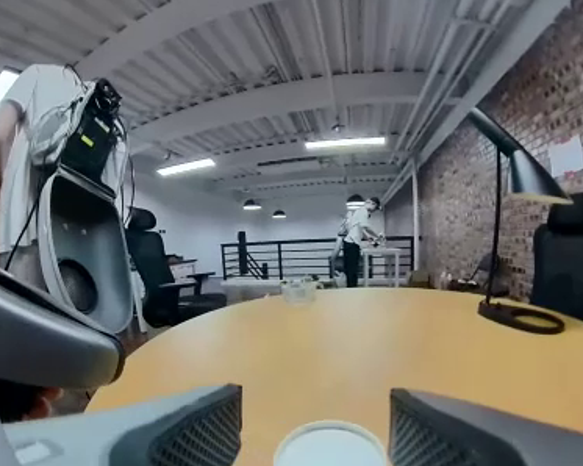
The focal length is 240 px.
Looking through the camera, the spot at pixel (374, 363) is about 0.31 m away.
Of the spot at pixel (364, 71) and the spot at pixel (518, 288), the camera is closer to the spot at pixel (518, 288).
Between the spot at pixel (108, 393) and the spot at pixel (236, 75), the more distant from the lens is the spot at pixel (236, 75).
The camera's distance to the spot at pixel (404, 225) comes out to 4.75 m.
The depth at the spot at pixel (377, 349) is 0.36 m.
